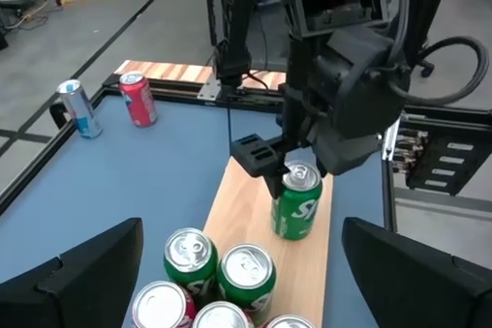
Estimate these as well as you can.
If the arm drove the camera straight at either of the slim blue can at pixel x=70, y=90 or the green can at pixel x=293, y=207 at the same speed, which would leave less time to stop before impact?
Answer:
the green can
Which way should I push the red can at pixel x=135, y=87 to get it farther from the green can at pixel x=293, y=207: right or left, from the camera's view?
Answer:
left
Would the Sprite can at pixel x=190, y=252 have to shift right in the image to move horizontally toward the slim blue can at pixel x=70, y=90?
Answer:
no
If the green can at pixel x=293, y=207 were pulled directly toward the Sprite can at pixel x=190, y=252, would it move to the right or left in the image?
Answer:
left
